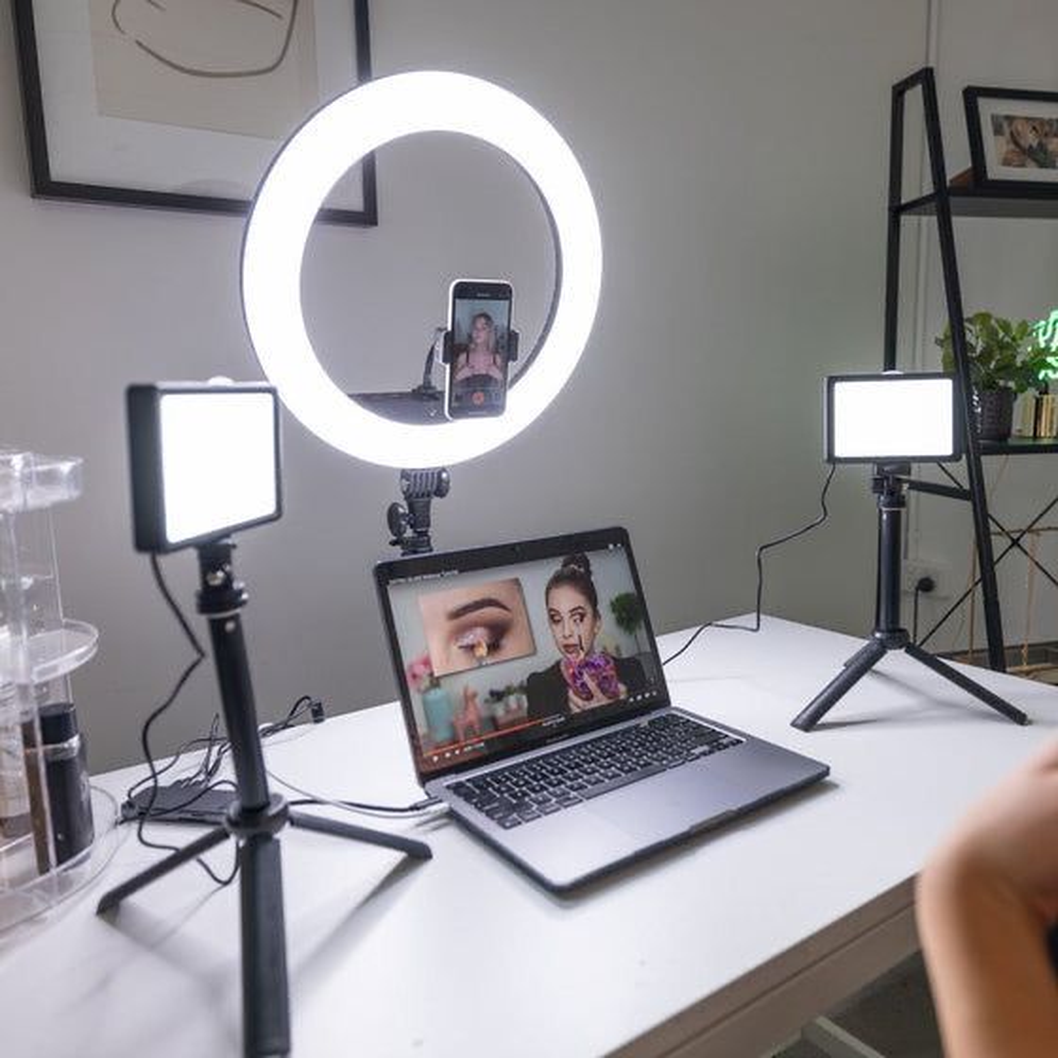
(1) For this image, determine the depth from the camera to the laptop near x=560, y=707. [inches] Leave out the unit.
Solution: 35.5
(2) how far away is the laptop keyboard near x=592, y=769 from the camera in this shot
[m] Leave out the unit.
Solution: 0.847
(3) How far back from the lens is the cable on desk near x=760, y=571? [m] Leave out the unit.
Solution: 1.314
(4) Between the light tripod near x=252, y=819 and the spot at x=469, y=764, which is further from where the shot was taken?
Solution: spot at x=469, y=764
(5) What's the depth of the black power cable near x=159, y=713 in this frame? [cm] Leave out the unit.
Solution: 77.6
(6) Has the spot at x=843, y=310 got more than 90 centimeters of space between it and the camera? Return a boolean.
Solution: True
